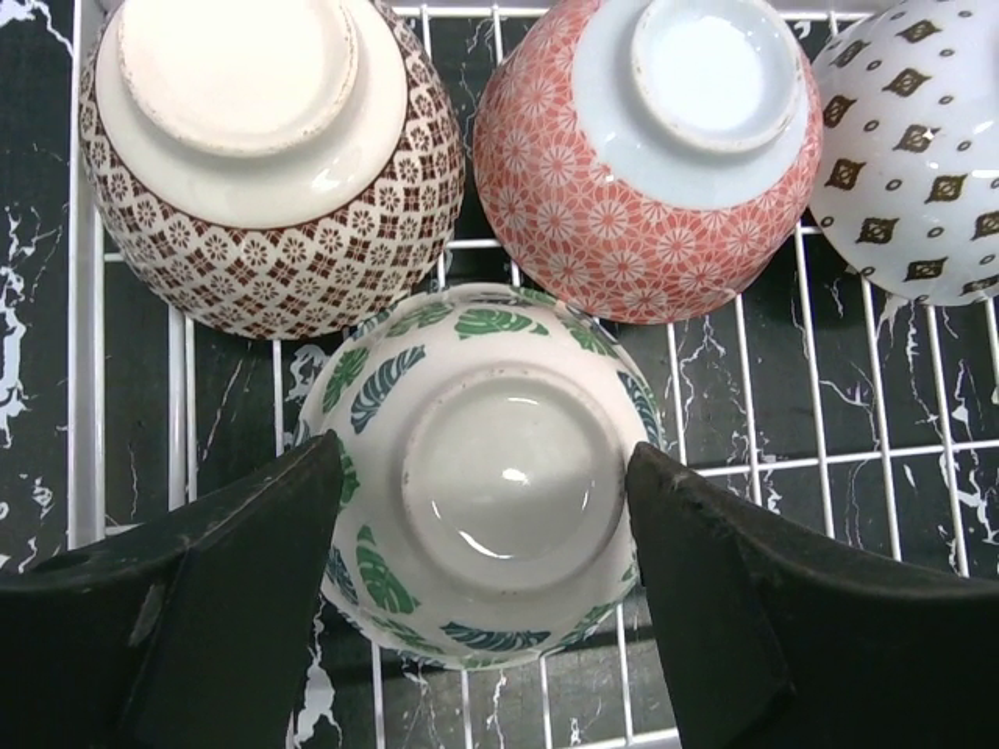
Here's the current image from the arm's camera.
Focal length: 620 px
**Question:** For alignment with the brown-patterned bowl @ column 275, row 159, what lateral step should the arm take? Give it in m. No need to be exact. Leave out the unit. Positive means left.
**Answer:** 0.05

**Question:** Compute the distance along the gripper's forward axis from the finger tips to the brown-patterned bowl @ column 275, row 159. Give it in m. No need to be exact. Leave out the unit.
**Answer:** 0.05

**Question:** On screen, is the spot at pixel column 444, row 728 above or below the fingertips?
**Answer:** below

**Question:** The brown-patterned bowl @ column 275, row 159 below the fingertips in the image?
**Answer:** no

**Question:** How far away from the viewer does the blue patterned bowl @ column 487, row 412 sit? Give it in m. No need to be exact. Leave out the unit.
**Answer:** 0.14

